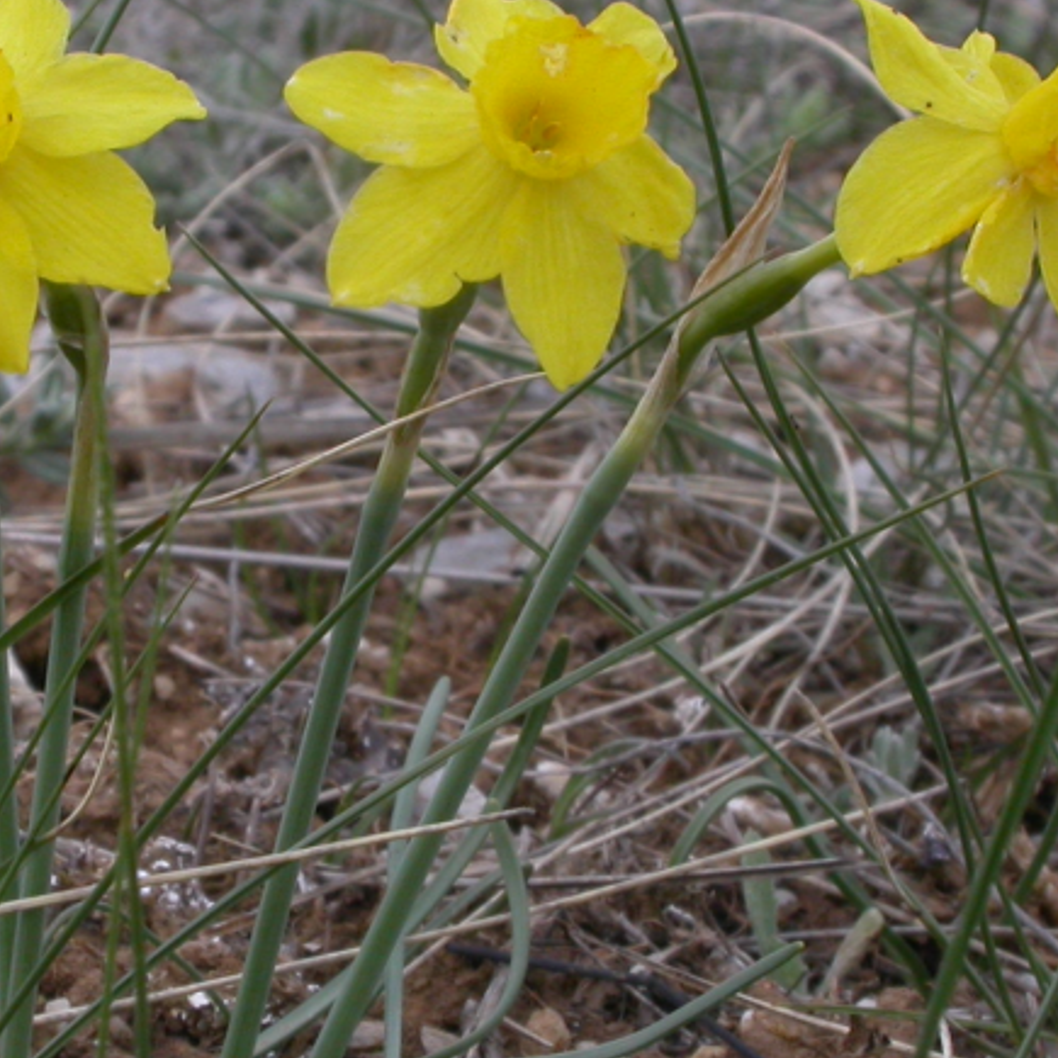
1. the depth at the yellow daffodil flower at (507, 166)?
Depth: 18.9 centimeters.
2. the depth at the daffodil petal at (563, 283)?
Depth: 18.8 centimeters.
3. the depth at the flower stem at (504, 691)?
Depth: 20.9 centimeters.
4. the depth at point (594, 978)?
Depth: 29.9 centimeters.
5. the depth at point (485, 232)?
Depth: 18.8 centimeters.
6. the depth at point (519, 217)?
Depth: 18.8 centimeters.
